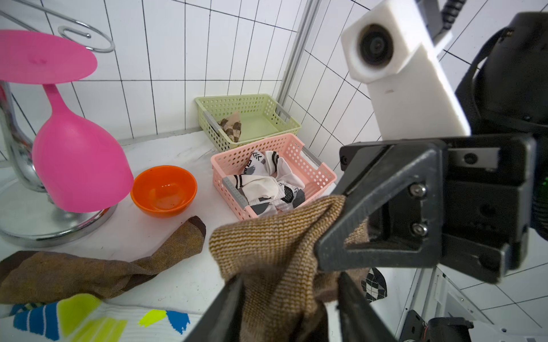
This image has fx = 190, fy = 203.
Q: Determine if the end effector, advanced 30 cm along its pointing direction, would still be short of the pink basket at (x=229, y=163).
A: Yes
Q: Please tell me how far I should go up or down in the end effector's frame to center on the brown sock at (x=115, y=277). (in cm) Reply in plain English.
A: The up/down move of the end effector in its own frame that lines it up with the brown sock at (x=115, y=277) is 17.2 cm down.
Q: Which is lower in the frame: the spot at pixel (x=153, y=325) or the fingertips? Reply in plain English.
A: In the frame, the spot at pixel (x=153, y=325) appears lower than the fingertips.
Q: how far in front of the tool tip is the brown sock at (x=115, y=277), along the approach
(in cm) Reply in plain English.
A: Around 12.6 cm to go.
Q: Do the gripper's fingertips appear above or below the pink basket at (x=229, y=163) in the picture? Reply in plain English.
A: The gripper's fingertips appear below the pink basket at (x=229, y=163) in the picture.
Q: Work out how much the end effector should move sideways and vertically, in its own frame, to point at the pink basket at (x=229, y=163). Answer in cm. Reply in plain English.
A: It's 13.8 cm left and 11.6 cm down in the gripper's frame.
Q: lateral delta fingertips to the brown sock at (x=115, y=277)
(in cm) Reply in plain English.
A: I'd say 25.1 cm left.
